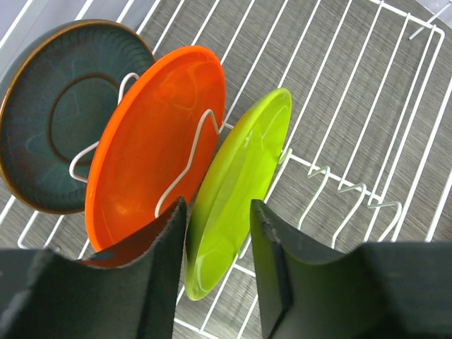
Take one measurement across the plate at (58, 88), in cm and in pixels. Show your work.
Actual span ≈ 11.5 cm
Edges: (17, 197), (101, 20)
Span in pixels = √((101 − 17)² + (197 − 20)²) = 196 px
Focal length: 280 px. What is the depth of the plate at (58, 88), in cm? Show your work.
Depth = focal length × actual span ÷ span in pixels = 280 × 11.5 ÷ 196 = 16.4 cm
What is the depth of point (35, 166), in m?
0.17
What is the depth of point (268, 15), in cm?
29.2
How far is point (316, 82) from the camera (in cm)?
28.8
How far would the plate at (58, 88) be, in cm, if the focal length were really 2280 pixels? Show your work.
Depth = focal length × actual span ÷ span in pixels = 2280 × 11.5 ÷ 196 = 133.8 cm
